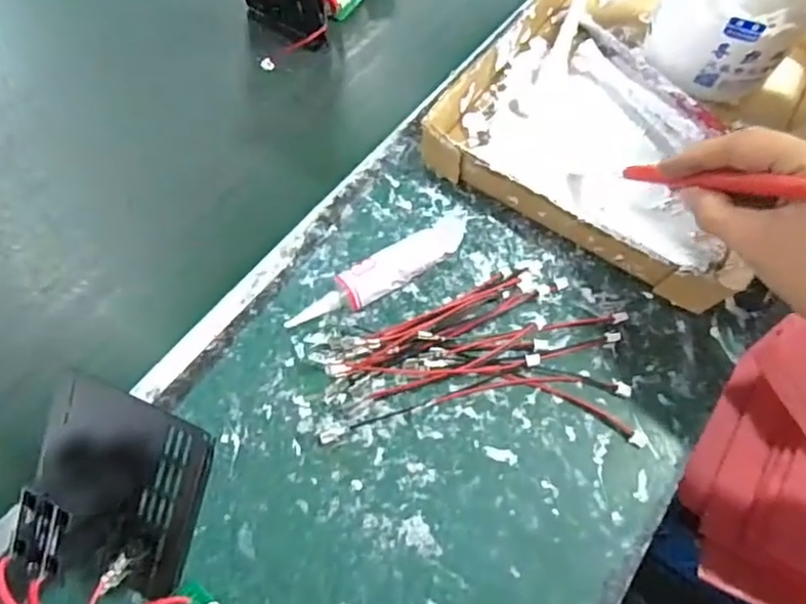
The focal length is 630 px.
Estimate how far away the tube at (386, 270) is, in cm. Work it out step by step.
Endpoints: (284, 326), (467, 224)
Real size ≈ 13.3 cm
Size in the image = √((467 - 284)² + (326 - 224)²) = 210 px
Distance from the camera = focal length × real size / size in the image = 630 × 13.3 / 210 = 39.9 cm
